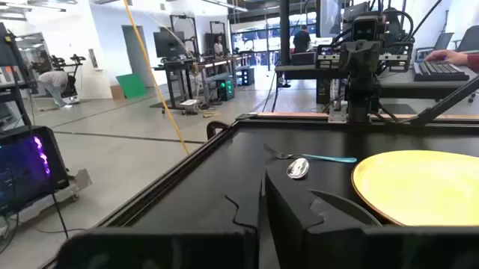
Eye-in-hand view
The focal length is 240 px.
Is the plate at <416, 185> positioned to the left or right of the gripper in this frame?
The plate at <416, 185>? right.
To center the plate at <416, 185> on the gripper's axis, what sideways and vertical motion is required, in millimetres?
The alignment correction needed for the plate at <416, 185> in the gripper's own frame is 274 millimetres right and 152 millimetres down.
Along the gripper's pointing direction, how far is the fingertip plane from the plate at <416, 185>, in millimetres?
244 millimetres or so.
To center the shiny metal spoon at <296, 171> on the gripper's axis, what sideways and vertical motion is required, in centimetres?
The alignment correction needed for the shiny metal spoon at <296, 171> in the tool frame is 9.6 centimetres right and 16.8 centimetres down.
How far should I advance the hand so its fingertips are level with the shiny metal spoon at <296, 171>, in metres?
The shiny metal spoon at <296, 171>: 0.323 metres.
